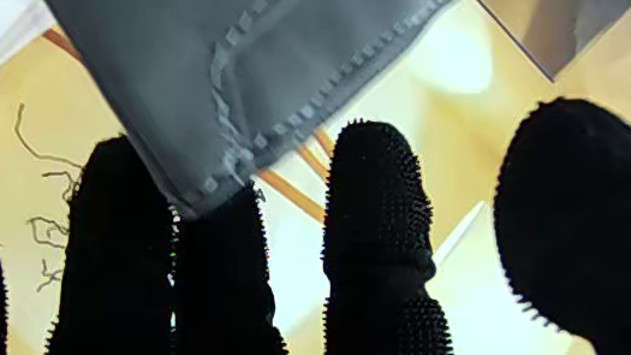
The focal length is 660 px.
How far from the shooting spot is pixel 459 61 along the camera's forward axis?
0.737 metres

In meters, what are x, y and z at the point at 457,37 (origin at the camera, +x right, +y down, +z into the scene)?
(0.148, -0.148, 0.750)

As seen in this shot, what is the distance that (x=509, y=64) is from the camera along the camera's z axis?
0.769 metres

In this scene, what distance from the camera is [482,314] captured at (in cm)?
65.4

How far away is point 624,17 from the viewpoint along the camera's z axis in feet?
2.867

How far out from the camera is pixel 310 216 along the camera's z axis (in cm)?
60.4

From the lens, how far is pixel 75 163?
535 millimetres

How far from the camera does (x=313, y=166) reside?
0.619 meters

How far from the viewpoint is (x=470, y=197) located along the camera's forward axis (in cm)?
68.3

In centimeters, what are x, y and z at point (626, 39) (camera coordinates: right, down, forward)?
(36.7, -16.4, 86.4)

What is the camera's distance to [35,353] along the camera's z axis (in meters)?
0.471
